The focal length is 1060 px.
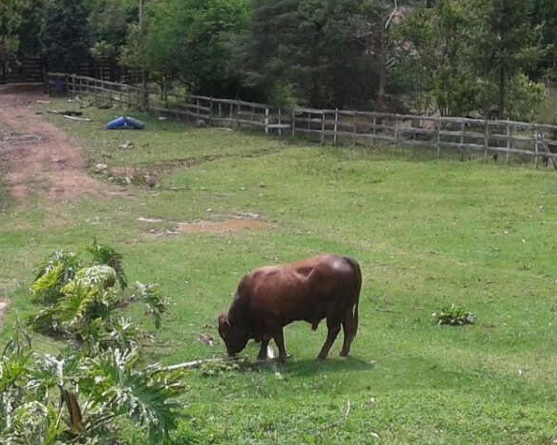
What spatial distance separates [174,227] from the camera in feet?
79.2

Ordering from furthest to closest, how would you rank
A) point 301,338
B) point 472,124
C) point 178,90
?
point 178,90 > point 472,124 > point 301,338

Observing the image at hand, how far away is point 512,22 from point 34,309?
24.3m

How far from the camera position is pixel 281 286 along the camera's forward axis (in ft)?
38.7

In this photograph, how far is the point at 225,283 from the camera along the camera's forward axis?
17.5m

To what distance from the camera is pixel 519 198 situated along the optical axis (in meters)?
25.8

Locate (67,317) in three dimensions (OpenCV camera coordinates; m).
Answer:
(-2.56, 1.15, 12.66)

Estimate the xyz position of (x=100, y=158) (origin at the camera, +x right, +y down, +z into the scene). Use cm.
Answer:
(-588, -213, 3507)

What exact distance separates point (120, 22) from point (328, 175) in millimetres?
26958

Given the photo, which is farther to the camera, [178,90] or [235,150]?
[178,90]

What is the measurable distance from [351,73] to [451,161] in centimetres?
1004

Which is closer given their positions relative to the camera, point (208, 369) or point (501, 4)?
point (208, 369)

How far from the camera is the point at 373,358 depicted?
12.0 meters

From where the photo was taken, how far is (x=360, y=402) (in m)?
9.61

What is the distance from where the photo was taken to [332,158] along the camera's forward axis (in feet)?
112

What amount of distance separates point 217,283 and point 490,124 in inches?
677

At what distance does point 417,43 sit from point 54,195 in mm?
17204

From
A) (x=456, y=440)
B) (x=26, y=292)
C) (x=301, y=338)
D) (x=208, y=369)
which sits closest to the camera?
(x=456, y=440)

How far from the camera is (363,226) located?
2349 centimetres

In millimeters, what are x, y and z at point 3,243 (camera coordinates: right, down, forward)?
(-5884, 438, 22341)

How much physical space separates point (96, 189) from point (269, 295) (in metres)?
18.7

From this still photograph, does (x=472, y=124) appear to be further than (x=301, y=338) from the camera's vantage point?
Yes

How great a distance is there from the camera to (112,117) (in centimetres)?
4633
